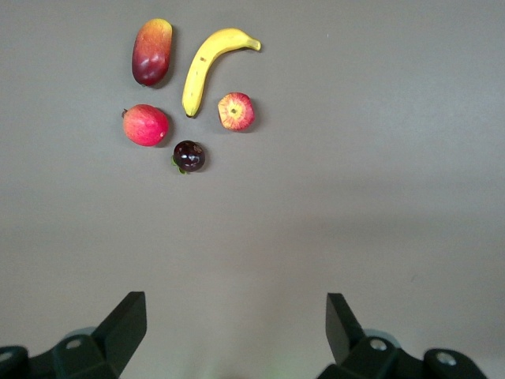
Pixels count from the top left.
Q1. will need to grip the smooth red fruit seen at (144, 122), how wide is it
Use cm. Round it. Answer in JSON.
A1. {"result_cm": 8}

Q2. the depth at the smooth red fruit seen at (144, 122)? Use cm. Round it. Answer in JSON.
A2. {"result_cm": 55}

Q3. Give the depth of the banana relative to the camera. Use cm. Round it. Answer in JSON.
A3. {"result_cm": 55}

